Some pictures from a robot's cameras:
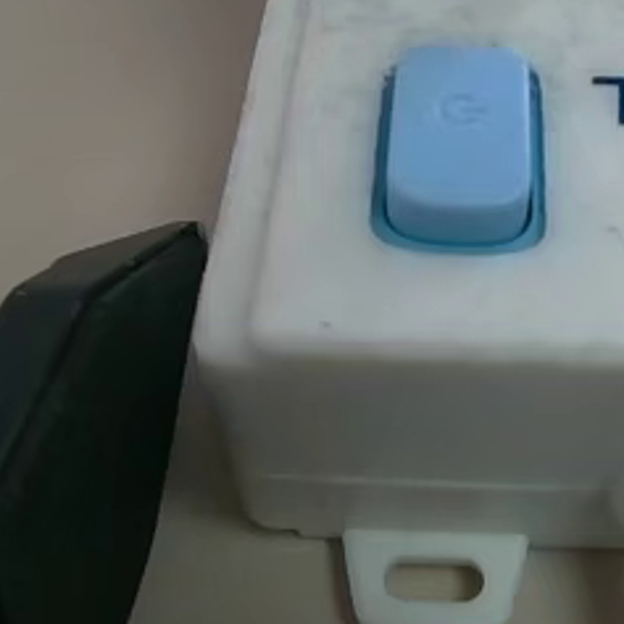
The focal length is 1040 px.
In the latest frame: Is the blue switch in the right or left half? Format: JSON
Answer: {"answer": "right"}
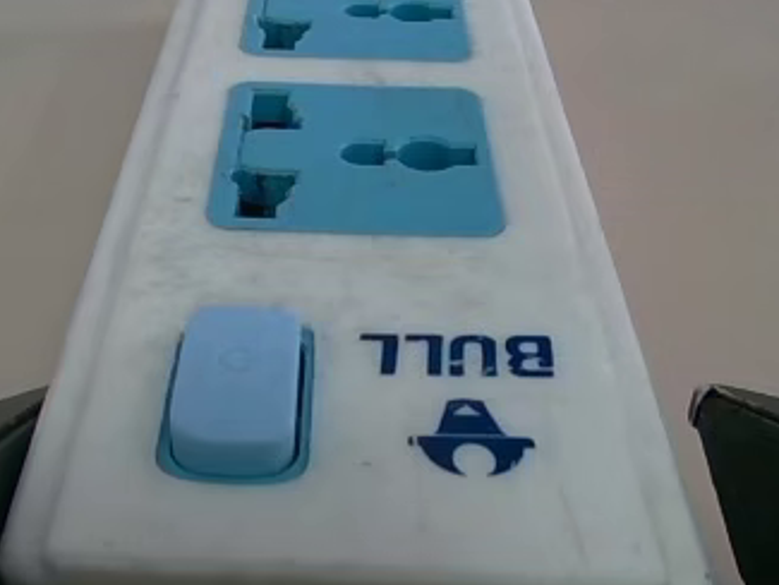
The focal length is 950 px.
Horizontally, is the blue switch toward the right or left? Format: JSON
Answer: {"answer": "left"}
